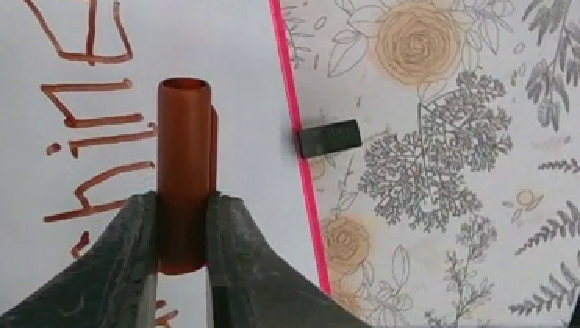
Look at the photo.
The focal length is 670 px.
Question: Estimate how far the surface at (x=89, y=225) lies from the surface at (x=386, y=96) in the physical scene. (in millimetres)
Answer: ~164 millimetres

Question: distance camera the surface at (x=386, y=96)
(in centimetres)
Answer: That's 33.6 centimetres.

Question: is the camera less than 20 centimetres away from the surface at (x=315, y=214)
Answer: no

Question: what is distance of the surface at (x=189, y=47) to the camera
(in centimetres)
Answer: Roughly 27.0 centimetres.

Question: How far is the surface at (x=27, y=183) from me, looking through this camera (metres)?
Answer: It's about 0.222 metres away.

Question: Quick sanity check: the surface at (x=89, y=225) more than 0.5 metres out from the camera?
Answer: no

